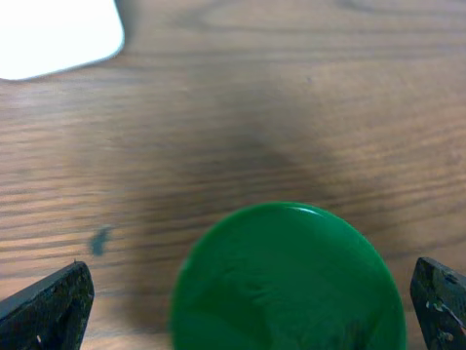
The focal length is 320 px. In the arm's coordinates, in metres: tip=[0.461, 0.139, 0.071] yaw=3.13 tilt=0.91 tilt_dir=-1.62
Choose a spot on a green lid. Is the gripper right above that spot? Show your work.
Green lid: at (285, 287)
Where the gripper would land: (246, 290)
Gap right in the image ~ 0.010 m
Gap up in the image ~ 0.000 m
Image right, in the arm's axes = (cos(yaw), sin(yaw)) = (cos(3.13), sin(3.13)) = (-1.000, 0.012)
Image up, in the arm's axes = (-sin(yaw), cos(yaw)) = (-0.012, -1.000)
Move = gap right * image right + gap up * image up = 0.010 * (-1.000, 0.012) + 0.000 * (-0.012, -1.000) = (-0.010, 0.000) m
Target = tip + move = (0.461, 0.139) + (-0.010, 0.000) = (0.451, 0.139) m
Distance to move = sqrt((-0.010)**2 + 0.000**2) = 0.010 m
Lined up (within 0.02 m)? 0.010 < 0.02, so yes
